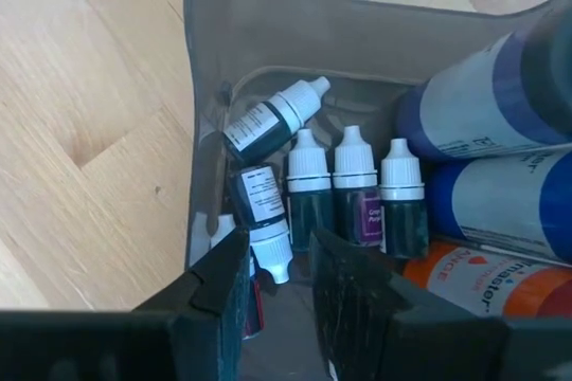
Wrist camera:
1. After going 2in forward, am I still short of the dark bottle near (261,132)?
No.
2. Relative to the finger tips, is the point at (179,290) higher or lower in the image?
Lower.
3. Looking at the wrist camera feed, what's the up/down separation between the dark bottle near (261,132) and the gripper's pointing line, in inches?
Up: 1.1in.
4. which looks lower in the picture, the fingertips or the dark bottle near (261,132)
The fingertips.
